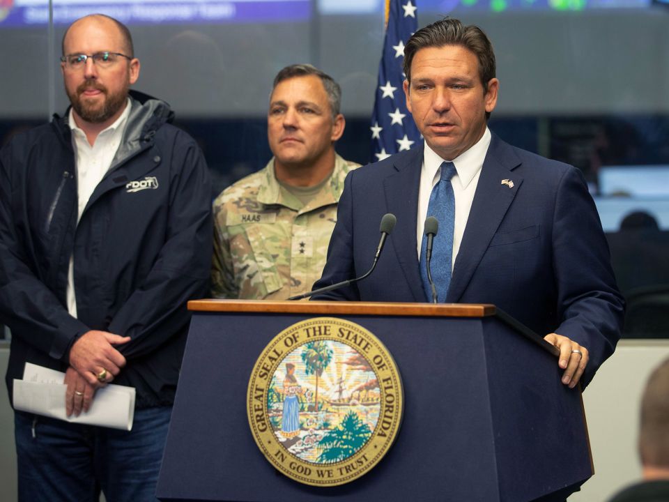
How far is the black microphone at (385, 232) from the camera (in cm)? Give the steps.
Edges: (296, 300), (394, 215)
Actual span parallel to the image plane: about 29.8 cm
Span in pixels = sqrt((394 - 296)^2 + (300 - 215)^2) = 130 px
Focal length: about 2180 px
Depth = focal length * actual span / span in pixels = 2180 * 29.8 / 130 = 499.7 cm
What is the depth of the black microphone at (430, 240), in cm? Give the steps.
Edges: (431, 216), (431, 301)
Actual span parallel to the image plane: about 19.3 cm
Span in pixels = 301 - 216 = 85 px
Depth = focal length * actual span / span in pixels = 2180 * 19.3 / 85 = 495.0 cm
